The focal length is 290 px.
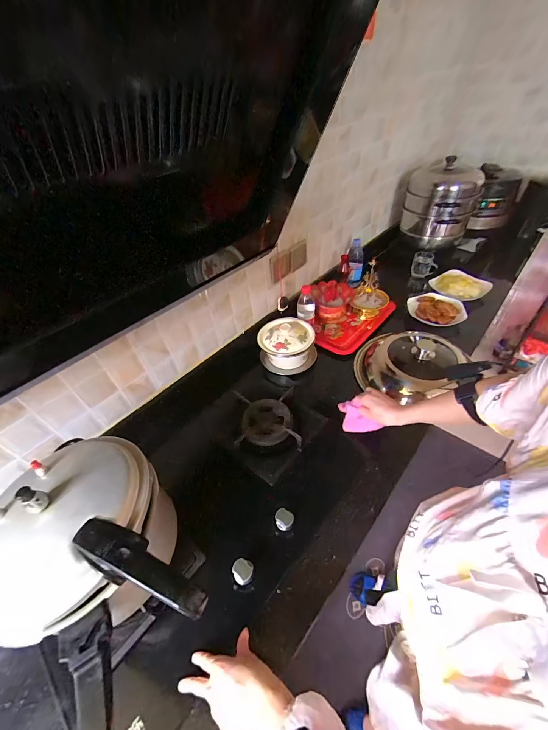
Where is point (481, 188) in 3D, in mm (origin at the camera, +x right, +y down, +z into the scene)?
(870, -742, 1211)

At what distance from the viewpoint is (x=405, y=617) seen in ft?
1.25

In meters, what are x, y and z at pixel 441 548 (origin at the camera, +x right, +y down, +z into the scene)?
(0.188, 0.206, 0.324)

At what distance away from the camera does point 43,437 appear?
24.02 inches

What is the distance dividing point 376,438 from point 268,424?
0.28 metres

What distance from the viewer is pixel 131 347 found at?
0.67 metres

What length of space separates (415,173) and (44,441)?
1601 mm

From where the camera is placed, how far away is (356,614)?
1141mm

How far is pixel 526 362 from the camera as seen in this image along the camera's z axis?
1.74 meters

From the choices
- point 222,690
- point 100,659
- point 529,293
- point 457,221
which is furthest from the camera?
point 529,293

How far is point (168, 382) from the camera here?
2.646 feet

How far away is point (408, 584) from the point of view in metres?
0.38

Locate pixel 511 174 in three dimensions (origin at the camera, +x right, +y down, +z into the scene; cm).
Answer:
(111.3, -89.2, 135.2)

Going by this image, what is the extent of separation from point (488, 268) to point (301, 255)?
116.1cm

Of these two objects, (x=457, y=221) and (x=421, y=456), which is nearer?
(x=421, y=456)

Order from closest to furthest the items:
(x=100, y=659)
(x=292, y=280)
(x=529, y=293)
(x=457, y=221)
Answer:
(x=100, y=659)
(x=292, y=280)
(x=457, y=221)
(x=529, y=293)

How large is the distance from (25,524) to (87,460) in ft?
0.36

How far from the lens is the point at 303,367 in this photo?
37.45 inches

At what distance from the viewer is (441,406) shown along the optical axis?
0.58 m

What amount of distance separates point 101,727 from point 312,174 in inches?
46.72

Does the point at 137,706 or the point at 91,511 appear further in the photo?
the point at 137,706

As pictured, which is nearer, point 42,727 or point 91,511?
point 91,511

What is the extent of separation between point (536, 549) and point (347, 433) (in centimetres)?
53.5
